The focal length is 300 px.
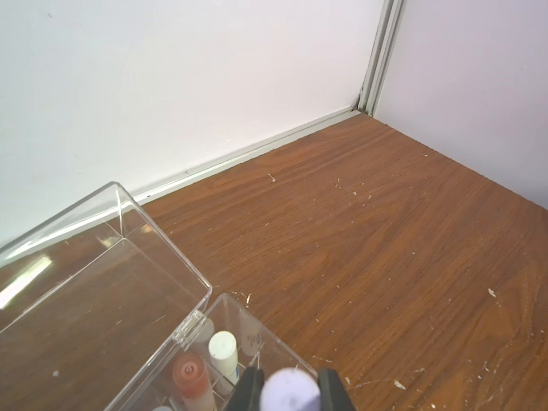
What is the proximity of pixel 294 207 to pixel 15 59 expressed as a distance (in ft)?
1.054

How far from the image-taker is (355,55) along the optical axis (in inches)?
21.80

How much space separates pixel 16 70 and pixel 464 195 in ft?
1.878

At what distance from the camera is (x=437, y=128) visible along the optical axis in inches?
22.01

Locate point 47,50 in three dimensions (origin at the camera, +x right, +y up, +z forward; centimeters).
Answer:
(-21.6, 13.9, 29.6)

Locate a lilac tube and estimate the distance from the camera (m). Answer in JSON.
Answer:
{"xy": [290, 400], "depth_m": 0.076}

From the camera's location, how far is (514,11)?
1.365 ft

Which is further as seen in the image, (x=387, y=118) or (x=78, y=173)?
(x=387, y=118)

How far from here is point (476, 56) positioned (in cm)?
47.1

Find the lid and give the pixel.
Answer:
(44, 284)

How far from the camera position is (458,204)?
441mm

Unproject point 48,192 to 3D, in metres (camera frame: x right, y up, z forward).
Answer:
(-0.267, 0.014, 0.369)

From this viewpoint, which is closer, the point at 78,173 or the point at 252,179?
the point at 78,173

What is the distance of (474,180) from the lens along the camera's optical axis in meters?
0.486

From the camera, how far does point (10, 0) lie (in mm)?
264

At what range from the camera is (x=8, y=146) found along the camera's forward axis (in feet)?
1.050

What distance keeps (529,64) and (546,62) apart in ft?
0.063

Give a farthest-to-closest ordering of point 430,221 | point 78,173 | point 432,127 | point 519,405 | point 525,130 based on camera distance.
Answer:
point 432,127
point 525,130
point 430,221
point 78,173
point 519,405

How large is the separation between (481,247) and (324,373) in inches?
15.31
